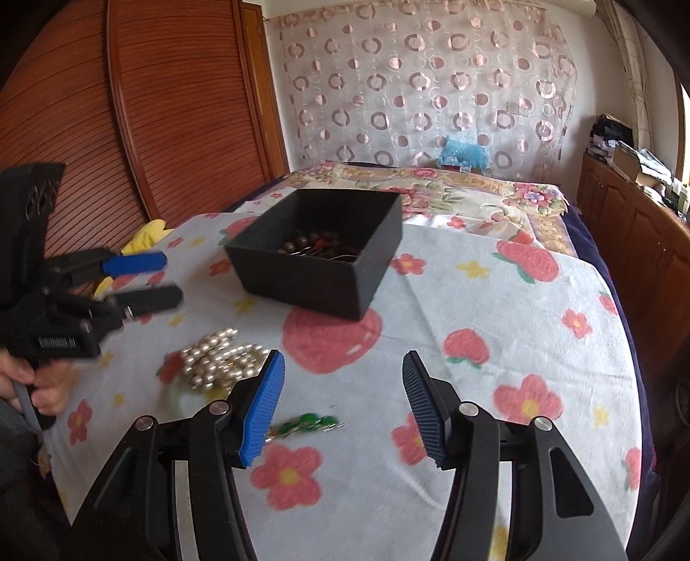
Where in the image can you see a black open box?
(319, 255)

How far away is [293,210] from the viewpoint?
29.4 cm

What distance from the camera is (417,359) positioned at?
10.7 cm

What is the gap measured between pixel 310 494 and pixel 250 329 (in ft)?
0.470

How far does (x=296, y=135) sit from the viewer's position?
6.639ft

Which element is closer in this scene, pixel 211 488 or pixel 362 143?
pixel 211 488

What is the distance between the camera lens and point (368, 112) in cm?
169.7

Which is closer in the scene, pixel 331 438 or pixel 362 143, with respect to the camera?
pixel 331 438

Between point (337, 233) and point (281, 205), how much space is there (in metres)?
0.069

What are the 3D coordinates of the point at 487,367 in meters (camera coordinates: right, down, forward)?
(0.099, 0.053, 0.159)

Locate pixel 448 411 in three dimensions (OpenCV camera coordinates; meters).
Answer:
(0.034, 0.039, 0.076)

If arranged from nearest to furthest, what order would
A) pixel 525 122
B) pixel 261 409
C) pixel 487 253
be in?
pixel 261 409 < pixel 487 253 < pixel 525 122

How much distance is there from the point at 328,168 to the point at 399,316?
134.0cm

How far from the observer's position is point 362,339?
0.639ft

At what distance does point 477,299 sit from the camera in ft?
0.681

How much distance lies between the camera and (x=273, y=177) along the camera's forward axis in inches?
53.52

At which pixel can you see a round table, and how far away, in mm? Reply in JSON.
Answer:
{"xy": [496, 311], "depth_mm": 194}

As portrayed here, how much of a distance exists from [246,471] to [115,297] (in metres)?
0.129

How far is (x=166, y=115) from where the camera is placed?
668mm

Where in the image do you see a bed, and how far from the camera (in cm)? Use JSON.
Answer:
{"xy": [431, 186], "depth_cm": 110.6}
